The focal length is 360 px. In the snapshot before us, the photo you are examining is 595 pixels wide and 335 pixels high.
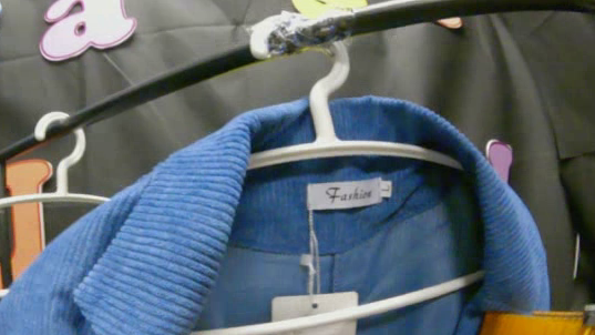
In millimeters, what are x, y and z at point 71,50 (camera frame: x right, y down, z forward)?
(-414, -282, 564)

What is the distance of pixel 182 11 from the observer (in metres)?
0.639

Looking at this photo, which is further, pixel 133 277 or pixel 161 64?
pixel 161 64

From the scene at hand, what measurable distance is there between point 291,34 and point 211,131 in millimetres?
435

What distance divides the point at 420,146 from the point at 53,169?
23.07 inches

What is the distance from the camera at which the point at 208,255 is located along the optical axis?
0.375 feet

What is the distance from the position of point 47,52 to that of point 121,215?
661mm

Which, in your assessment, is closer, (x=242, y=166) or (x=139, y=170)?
(x=242, y=166)

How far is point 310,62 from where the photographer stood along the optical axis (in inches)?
26.55

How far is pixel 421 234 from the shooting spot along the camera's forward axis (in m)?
0.202

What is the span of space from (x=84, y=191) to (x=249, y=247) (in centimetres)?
47.9

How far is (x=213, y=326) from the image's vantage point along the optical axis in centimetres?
15.5

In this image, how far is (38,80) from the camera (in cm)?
53.9

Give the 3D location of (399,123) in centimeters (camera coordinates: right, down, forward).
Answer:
(5.9, -2.8, 19.4)

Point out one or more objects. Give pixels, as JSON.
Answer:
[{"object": "white plastic hanger", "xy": [356, 154]}, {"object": "dark rail", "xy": [427, 7]}]

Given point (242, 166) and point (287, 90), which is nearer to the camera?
point (242, 166)

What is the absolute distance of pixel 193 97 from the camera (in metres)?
0.602

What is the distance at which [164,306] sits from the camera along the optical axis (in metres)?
0.102
